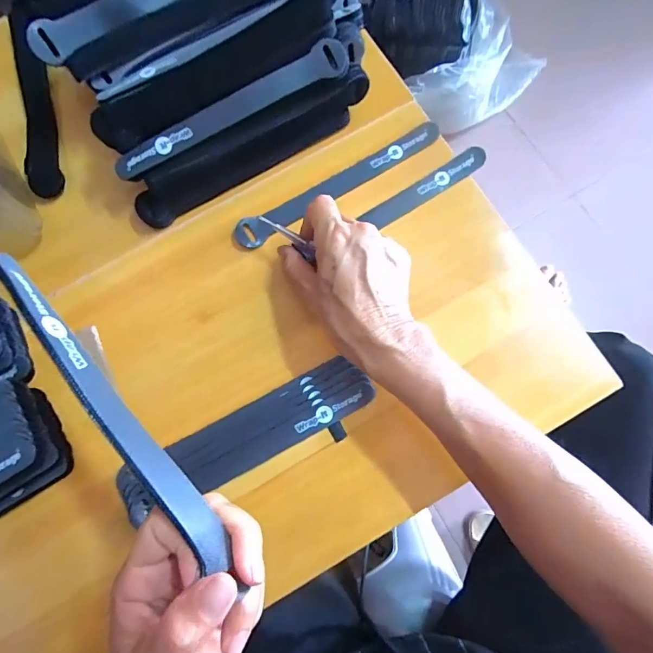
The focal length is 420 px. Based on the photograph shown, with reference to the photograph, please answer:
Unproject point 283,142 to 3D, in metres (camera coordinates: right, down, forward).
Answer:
(-0.038, -0.164, 0.378)

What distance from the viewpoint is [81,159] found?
1.281ft

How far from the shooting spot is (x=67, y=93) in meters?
0.408

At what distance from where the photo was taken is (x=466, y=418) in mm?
254

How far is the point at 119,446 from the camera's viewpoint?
19.7cm

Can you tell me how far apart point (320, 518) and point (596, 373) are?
238mm

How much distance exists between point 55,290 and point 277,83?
25.1 cm

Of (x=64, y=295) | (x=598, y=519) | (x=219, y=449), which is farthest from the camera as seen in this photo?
(x=64, y=295)

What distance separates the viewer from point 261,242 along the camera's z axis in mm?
360

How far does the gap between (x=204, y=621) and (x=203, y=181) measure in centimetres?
31.2

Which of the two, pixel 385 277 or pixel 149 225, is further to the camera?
pixel 149 225

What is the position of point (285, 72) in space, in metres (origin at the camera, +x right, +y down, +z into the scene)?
(-0.033, -0.203, 0.338)

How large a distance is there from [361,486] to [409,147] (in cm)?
28.9

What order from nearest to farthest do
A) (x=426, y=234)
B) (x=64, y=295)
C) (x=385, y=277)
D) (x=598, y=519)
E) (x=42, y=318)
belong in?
1. (x=42, y=318)
2. (x=598, y=519)
3. (x=385, y=277)
4. (x=64, y=295)
5. (x=426, y=234)

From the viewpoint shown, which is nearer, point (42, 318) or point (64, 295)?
point (42, 318)

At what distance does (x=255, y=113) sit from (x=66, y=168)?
0.187 meters

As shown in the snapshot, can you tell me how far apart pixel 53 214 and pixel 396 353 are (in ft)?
1.065

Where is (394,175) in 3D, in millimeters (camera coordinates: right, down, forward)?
(60, -134, 375)

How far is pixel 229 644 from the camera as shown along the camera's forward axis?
0.203 meters

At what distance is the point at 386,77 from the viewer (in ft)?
1.263

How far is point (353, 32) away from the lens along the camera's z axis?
348mm

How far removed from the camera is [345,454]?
1.063 ft

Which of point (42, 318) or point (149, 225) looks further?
point (149, 225)
